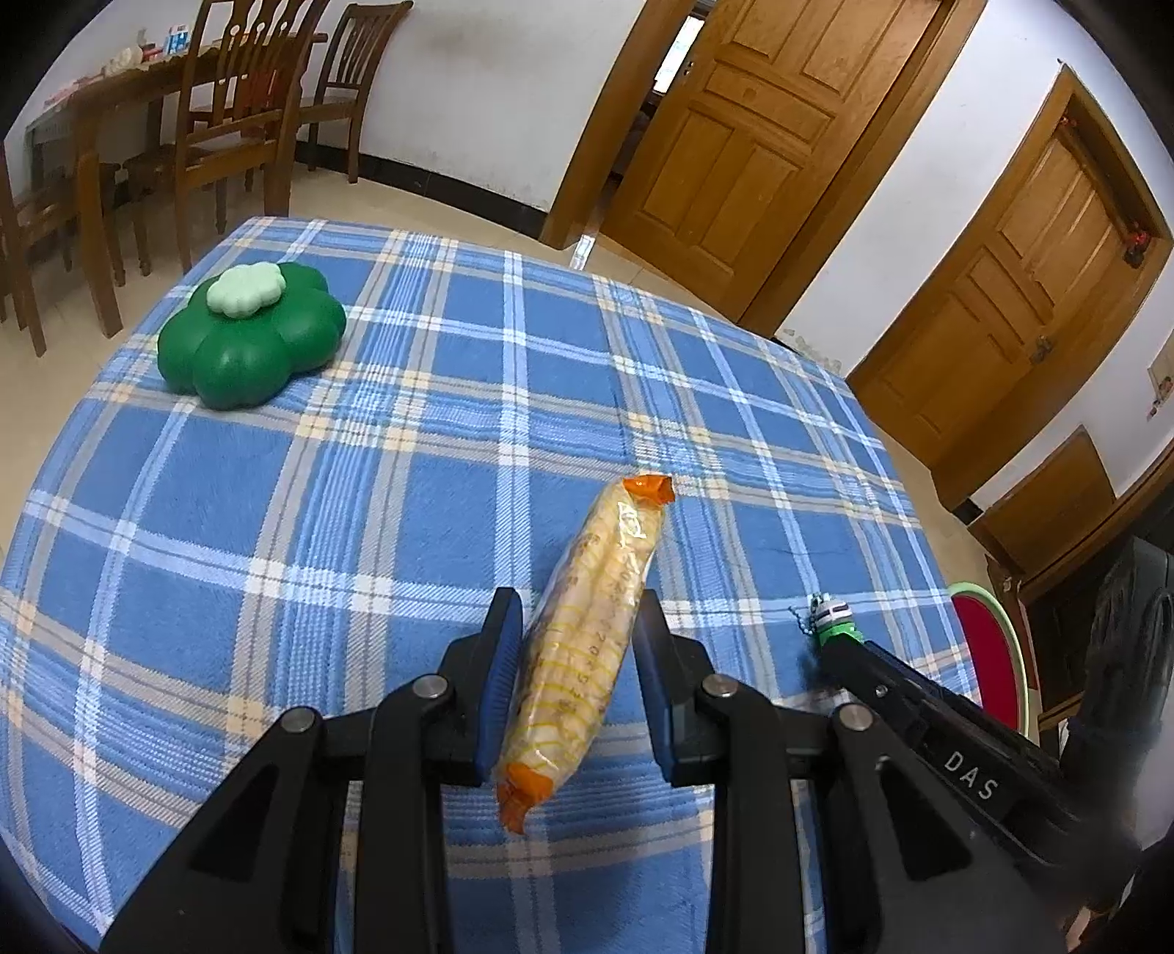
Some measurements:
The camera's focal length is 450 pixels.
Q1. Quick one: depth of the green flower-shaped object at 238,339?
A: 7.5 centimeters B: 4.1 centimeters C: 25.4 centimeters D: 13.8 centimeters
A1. D: 13.8 centimeters

